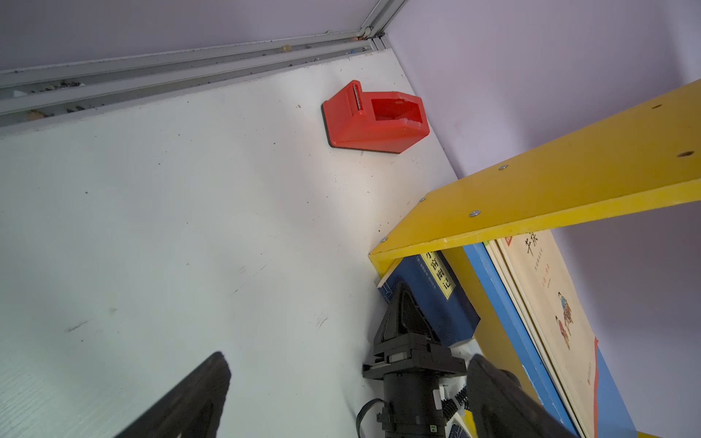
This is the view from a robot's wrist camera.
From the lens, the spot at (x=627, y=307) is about 491 millimetres away.
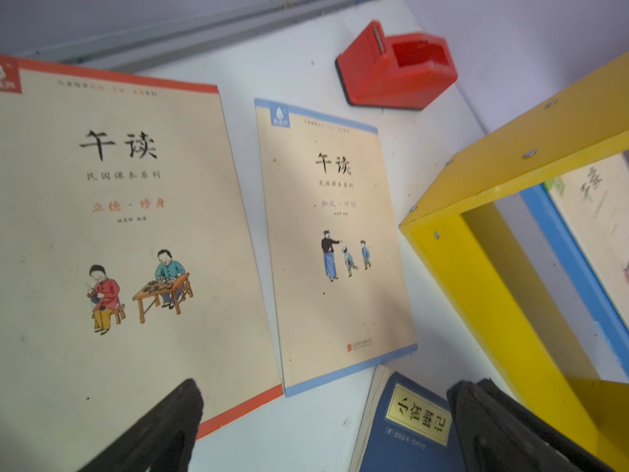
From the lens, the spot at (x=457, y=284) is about 342 millimetres away.
